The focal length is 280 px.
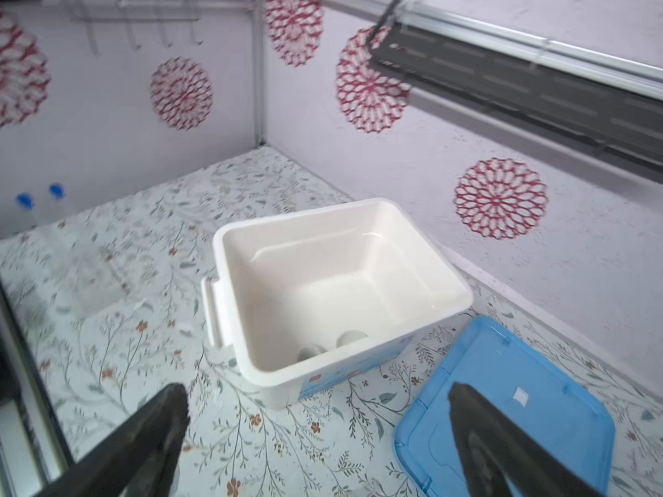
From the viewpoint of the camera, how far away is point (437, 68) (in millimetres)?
457

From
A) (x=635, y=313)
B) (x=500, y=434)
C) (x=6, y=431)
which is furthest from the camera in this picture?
(x=635, y=313)

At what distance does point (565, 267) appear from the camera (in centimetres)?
57.5

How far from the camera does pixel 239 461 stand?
37.1cm

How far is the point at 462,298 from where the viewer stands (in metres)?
0.382

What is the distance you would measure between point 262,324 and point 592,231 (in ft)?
2.011

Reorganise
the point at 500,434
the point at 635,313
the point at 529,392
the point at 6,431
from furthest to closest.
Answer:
the point at 635,313 → the point at 529,392 → the point at 6,431 → the point at 500,434

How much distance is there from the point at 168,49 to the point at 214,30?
135 mm

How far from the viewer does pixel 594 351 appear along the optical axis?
1.891ft

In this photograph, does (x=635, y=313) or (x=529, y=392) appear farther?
(x=635, y=313)

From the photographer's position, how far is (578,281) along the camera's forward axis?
57.1 cm

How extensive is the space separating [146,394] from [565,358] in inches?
28.73

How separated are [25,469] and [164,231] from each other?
400 millimetres

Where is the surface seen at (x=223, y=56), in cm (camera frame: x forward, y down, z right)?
(74.7, -49.8, -30.1)

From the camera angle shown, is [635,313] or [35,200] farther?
[35,200]

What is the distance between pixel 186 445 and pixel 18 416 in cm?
22.9

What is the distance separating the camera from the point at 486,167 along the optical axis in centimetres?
58.2

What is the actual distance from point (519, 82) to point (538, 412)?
0.484m

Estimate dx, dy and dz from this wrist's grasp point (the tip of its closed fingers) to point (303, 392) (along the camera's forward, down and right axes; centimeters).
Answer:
(29.3, 13.8, -3.4)

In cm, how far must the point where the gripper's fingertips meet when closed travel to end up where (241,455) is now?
37.0

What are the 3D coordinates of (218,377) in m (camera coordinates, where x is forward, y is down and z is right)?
(0.432, 0.188, -0.178)

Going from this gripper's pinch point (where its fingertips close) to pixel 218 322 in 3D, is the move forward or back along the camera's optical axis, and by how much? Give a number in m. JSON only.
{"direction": "forward", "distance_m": 0.242}

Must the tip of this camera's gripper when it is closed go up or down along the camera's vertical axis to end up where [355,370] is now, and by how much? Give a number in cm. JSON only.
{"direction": "down", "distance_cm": 12.6}

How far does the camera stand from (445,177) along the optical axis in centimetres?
64.4

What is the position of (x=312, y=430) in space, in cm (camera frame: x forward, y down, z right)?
(40.7, 24.6, -2.9)

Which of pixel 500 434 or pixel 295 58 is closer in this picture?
pixel 500 434

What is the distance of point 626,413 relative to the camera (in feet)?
1.638
